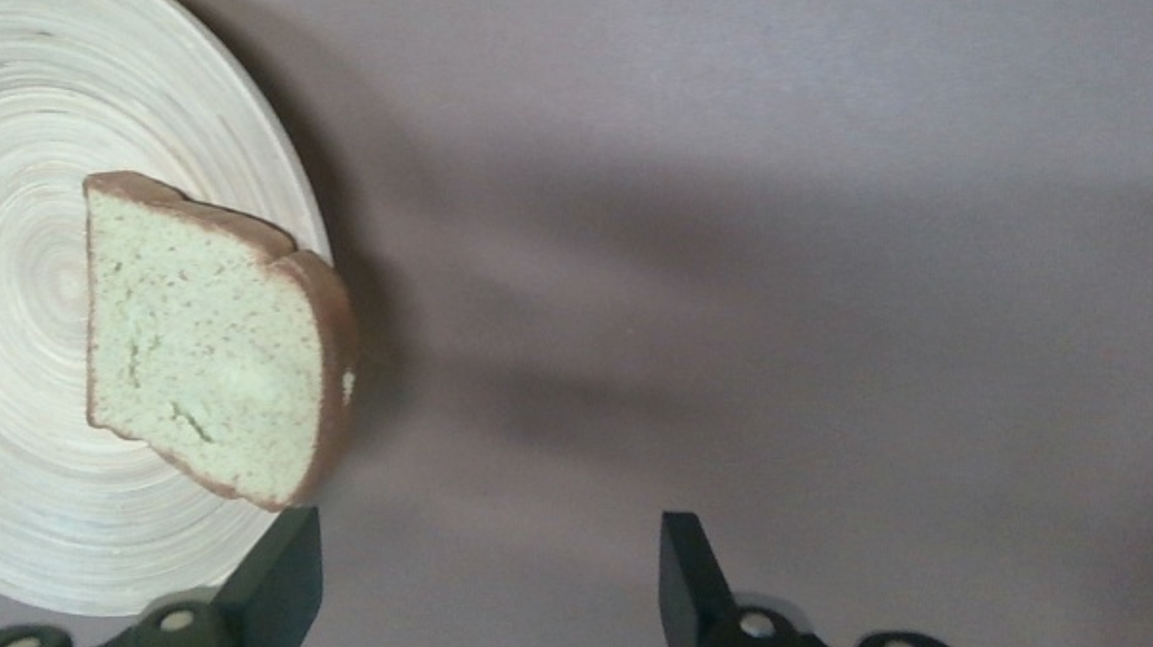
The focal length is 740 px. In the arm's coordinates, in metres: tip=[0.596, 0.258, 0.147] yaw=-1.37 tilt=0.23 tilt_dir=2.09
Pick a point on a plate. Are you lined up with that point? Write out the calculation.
Plate: at (69, 69)
Going straight down, the gripper lands at: (594, 350)
Error right in the image: about -0.216 m
Error up in the image: about 0.116 m
Image right, in the arm's axes = (cos(yaw), sin(yaw)) = (cos(-1.37), sin(-1.37)) = (0.199, -0.980)
Image up, in the arm's axes = (-sin(yaw), cos(yaw)) = (0.980, 0.199)
Move = error right * image right + error up * image up = -0.216 * (0.199, -0.980) + 0.116 * (0.980, 0.199) = (0.071, 0.235) m
New position = tip + move = (0.596, 0.258) + (0.071, 0.235) = (0.667, 0.493) m
Distance to move = sqrt(0.071^2 + 0.235^2) = 0.245 m
Lined up (within 0.02 m)? 0.245 >= 0.02, so no
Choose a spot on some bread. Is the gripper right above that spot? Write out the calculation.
Bread: at (223, 332)
Going straight down, the gripper lands at: (594, 350)
Error right in the image: about -0.139 m
Error up in the image: about 0.014 m
Image right, in the arm's axes = (cos(yaw), sin(yaw)) = (cos(-1.37), sin(-1.37)) = (0.199, -0.980)
Image up, in the arm's axes = (-sin(yaw), cos(yaw)) = (0.980, 0.199)
Move = error right * image right + error up * image up = -0.139 * (0.199, -0.980) + 0.014 * (0.980, 0.199) = (-0.014, 0.139) m
New position = tip + move = (0.596, 0.258) + (-0.014, 0.139) = (0.582, 0.397) m
Distance to move = sqrt((-0.014)^2 + 0.139^2) = 0.140 m
Lined up (within 0.02 m)? 0.140 >= 0.02, so no
